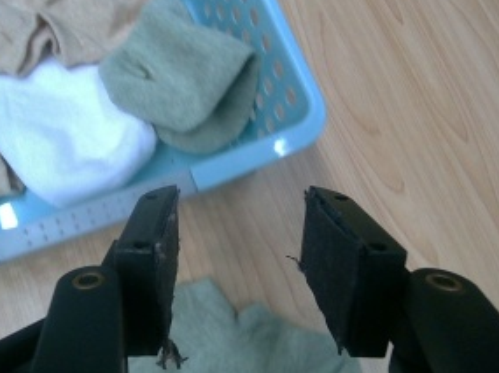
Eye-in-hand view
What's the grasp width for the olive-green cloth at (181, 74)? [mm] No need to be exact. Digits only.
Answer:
58
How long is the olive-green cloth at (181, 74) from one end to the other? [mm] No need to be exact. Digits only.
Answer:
87
